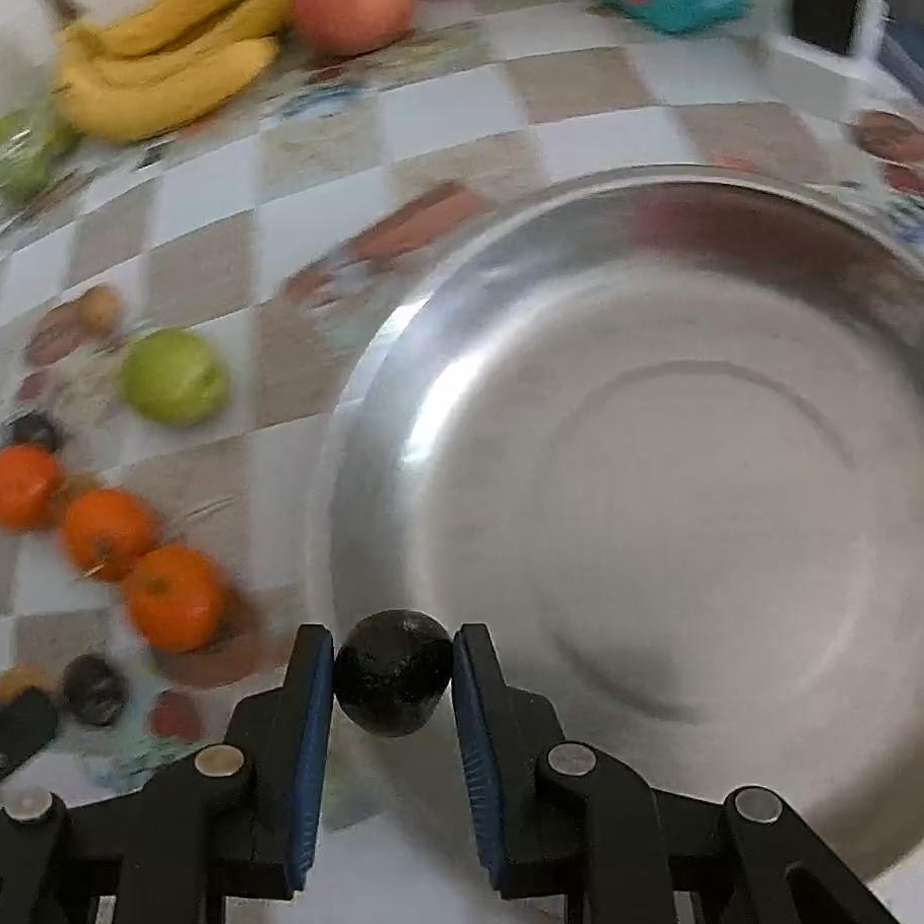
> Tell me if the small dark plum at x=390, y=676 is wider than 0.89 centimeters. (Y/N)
Y.
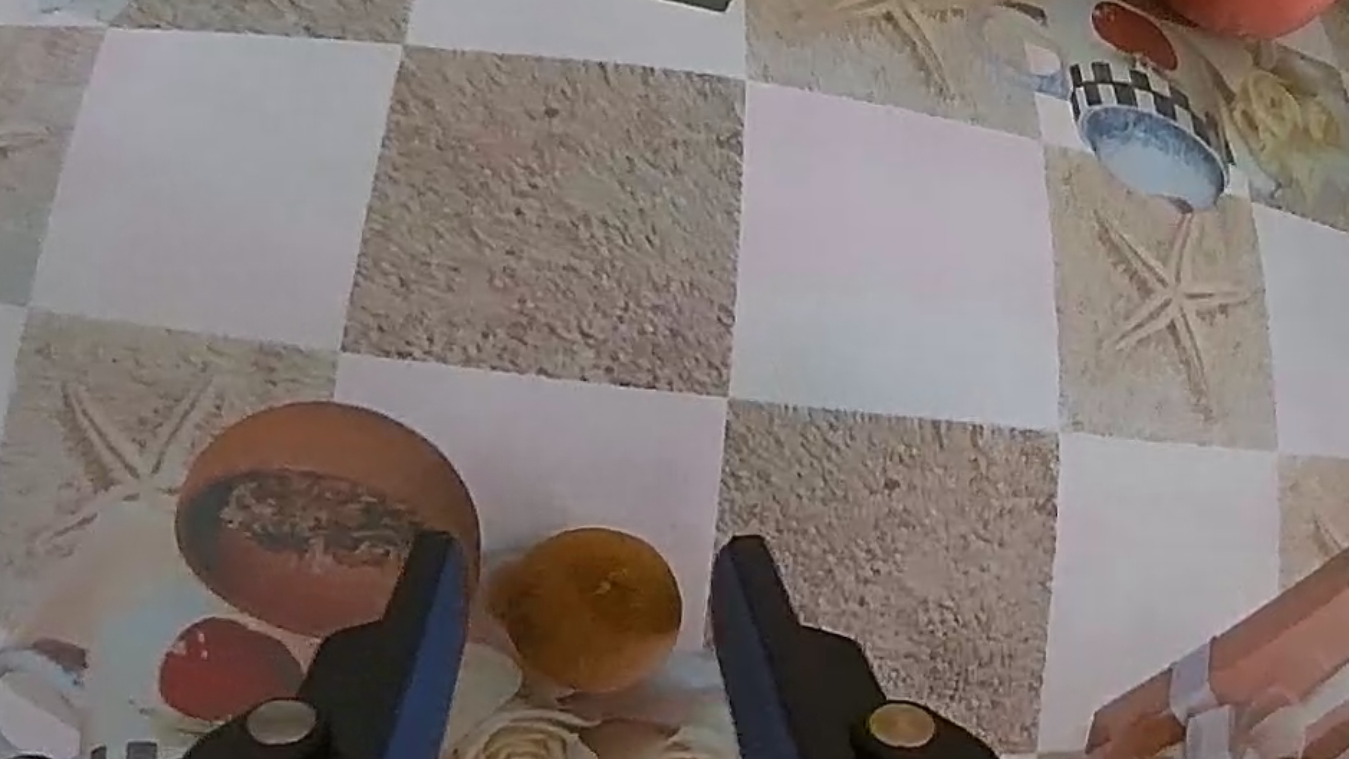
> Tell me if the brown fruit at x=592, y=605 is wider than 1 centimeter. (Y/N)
Y.
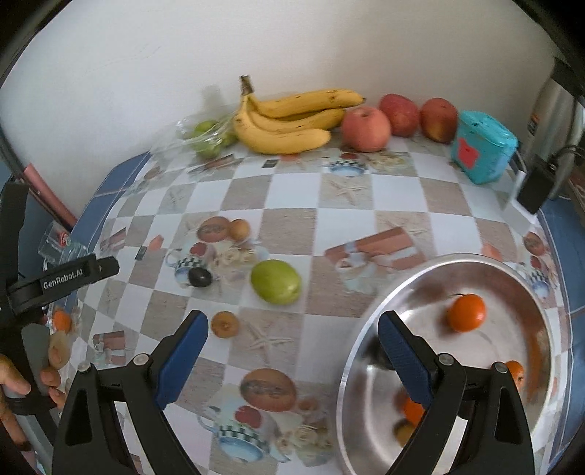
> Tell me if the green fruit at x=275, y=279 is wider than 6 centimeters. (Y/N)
N.
